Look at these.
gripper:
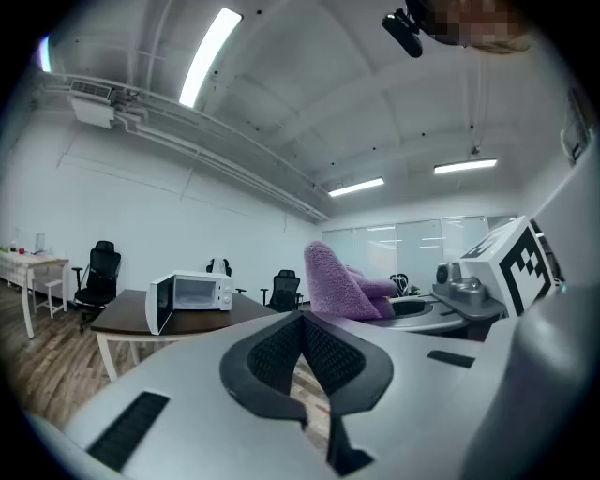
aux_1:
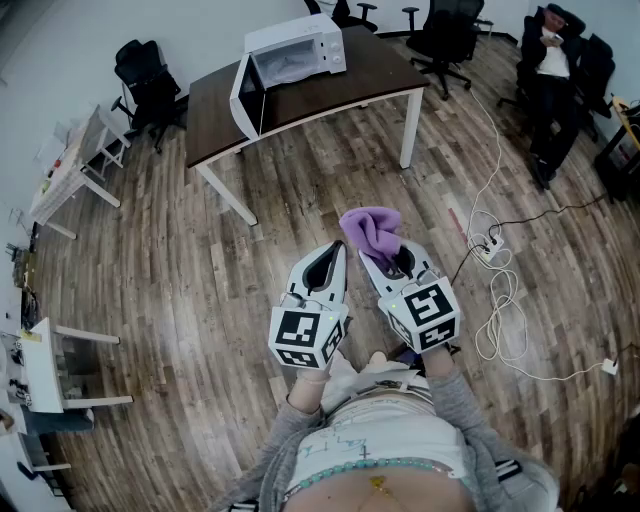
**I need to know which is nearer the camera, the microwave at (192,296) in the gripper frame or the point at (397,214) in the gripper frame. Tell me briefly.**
The microwave at (192,296) in the gripper frame is the nearer one.

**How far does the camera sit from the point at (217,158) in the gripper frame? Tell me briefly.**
It's roughly 2.02 m from the lens.

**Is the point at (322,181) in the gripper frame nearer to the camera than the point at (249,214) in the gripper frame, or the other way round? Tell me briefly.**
The point at (249,214) in the gripper frame is closest.

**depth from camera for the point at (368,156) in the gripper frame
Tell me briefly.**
2.75 m.

